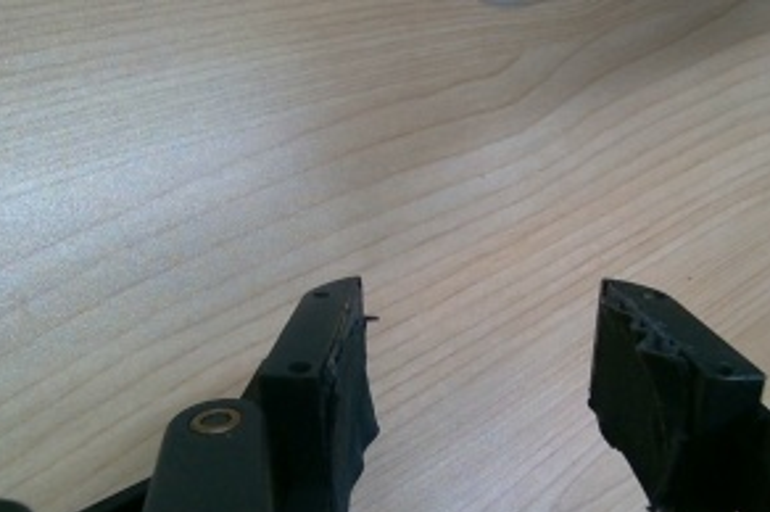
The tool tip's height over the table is 4 centimeters.
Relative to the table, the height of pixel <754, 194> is 0 centimeters.
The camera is 14 centimeters above the table.
